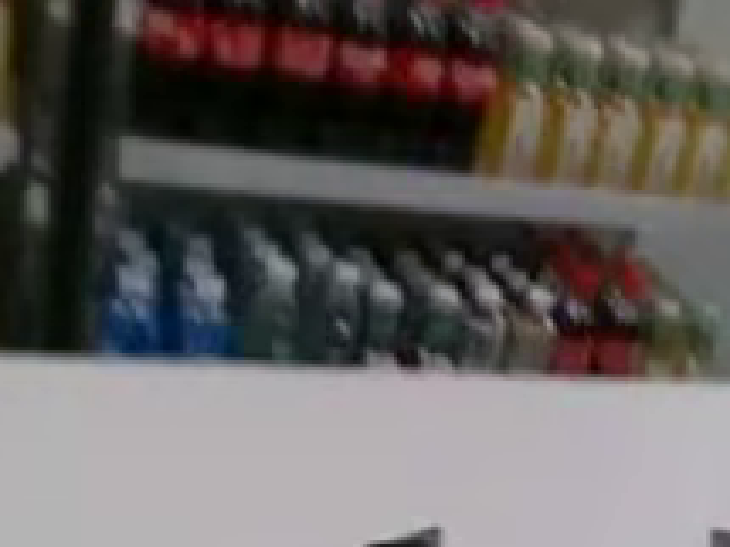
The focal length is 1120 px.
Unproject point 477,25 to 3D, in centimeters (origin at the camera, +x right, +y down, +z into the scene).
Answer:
(13.6, -29.4, 133.1)

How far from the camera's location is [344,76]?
4.235 feet

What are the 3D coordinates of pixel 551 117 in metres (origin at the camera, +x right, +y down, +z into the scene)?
(0.236, -0.195, 1.389)

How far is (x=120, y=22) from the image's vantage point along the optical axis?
108.8 centimetres

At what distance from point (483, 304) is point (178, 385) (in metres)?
0.927

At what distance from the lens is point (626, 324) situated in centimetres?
150.0

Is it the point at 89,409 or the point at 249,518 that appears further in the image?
the point at 89,409

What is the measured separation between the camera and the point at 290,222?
1.516 m

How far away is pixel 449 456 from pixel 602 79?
100.4 cm

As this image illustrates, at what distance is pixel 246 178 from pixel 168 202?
262mm

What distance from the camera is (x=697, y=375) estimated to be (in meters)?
1.570

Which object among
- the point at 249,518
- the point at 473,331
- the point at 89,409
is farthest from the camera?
the point at 473,331

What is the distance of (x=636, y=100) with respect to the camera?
1.422 m

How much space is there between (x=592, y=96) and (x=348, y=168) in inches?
13.87

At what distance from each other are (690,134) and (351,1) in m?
0.499

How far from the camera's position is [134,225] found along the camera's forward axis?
1457 millimetres

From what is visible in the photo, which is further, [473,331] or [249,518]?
[473,331]

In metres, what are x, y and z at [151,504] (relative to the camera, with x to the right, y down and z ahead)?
(-0.078, 0.086, 0.433)

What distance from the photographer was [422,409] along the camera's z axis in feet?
1.815

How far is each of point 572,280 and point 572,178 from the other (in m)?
0.146

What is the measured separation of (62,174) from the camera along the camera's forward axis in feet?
3.831

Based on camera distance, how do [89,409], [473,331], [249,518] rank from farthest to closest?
1. [473,331]
2. [89,409]
3. [249,518]
